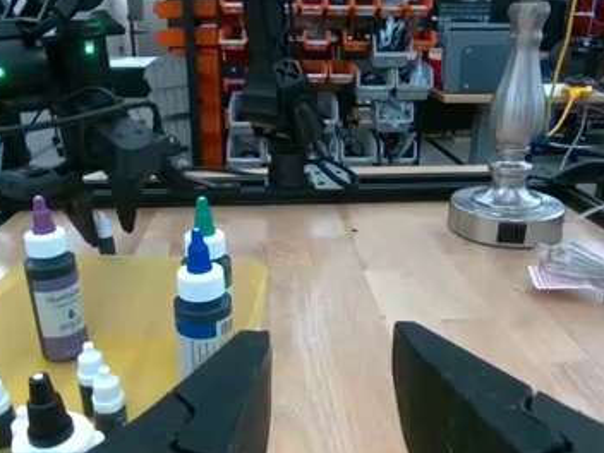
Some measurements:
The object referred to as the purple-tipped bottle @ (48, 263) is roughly 0.118 m long.
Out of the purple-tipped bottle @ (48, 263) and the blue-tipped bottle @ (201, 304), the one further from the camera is the purple-tipped bottle.
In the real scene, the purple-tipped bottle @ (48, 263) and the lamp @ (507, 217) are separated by 0.455 m, point to point.
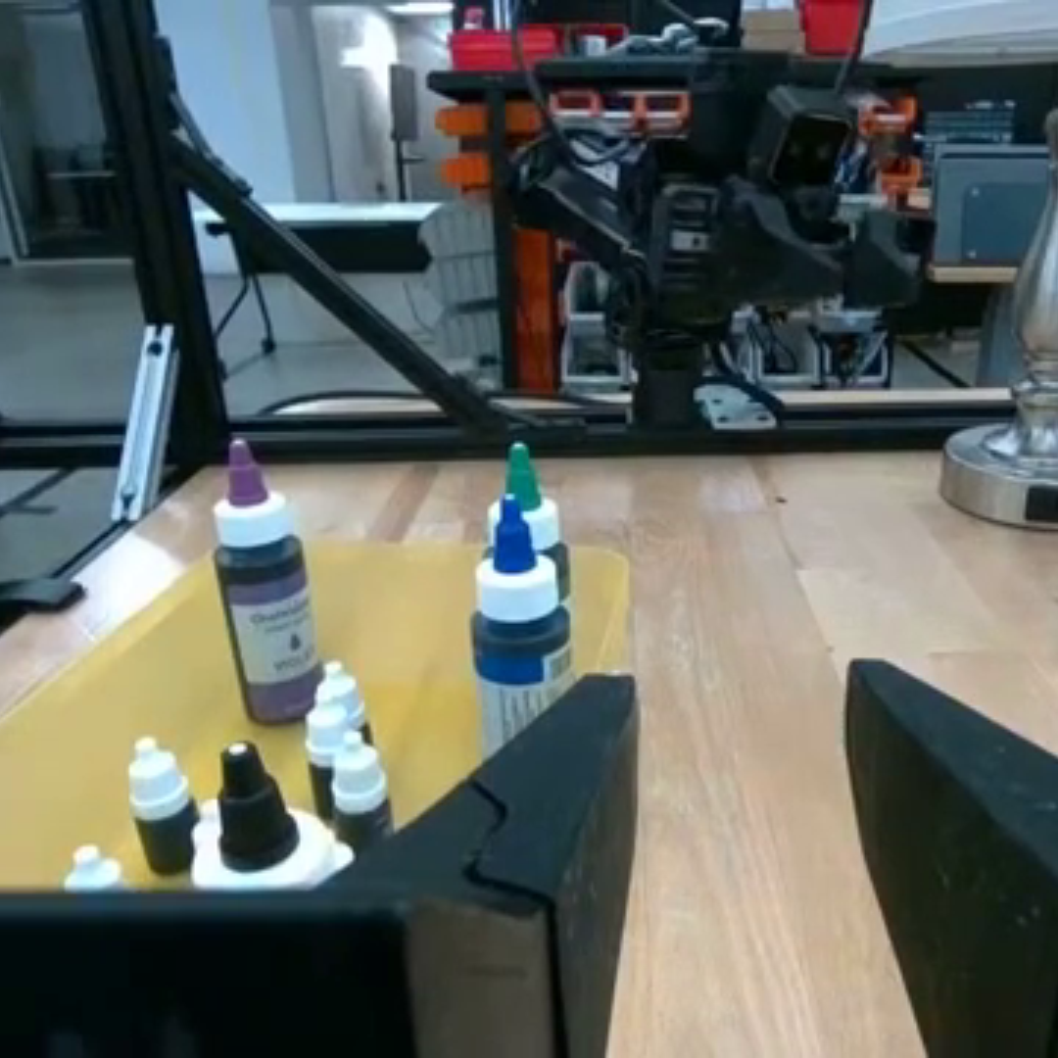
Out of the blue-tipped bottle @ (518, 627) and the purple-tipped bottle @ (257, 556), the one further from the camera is the purple-tipped bottle.
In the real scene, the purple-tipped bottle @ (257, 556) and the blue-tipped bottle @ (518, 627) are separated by 0.151 m, point to point.
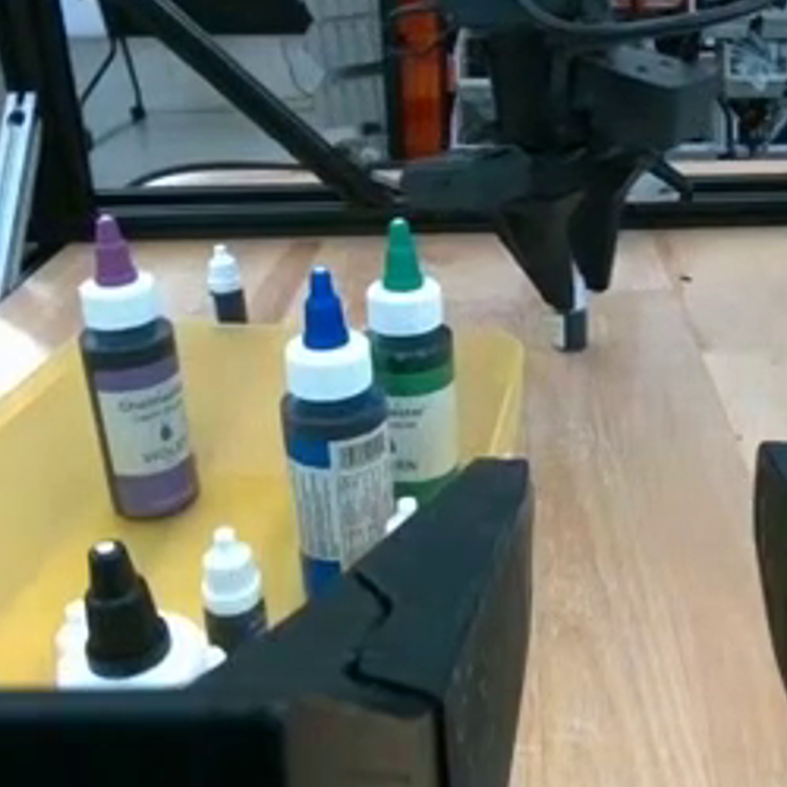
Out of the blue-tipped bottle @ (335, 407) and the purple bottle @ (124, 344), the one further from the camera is the purple bottle.
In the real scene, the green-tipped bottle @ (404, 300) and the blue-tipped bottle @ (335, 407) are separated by 0.059 m, point to point.
